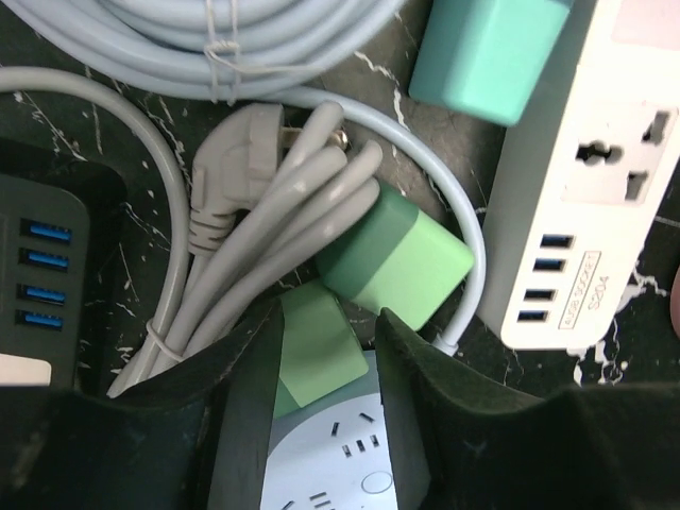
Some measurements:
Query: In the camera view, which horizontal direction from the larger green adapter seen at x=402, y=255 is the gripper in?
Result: left
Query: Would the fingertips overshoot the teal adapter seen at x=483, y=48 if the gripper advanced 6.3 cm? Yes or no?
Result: yes
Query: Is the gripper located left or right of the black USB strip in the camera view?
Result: right
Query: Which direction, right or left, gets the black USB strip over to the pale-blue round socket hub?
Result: right
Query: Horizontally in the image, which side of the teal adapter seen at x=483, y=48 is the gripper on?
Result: left
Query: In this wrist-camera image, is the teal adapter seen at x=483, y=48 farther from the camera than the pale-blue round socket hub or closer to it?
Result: closer
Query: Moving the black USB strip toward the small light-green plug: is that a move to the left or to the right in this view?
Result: right
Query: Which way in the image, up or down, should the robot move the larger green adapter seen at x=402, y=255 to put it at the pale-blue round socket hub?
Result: down
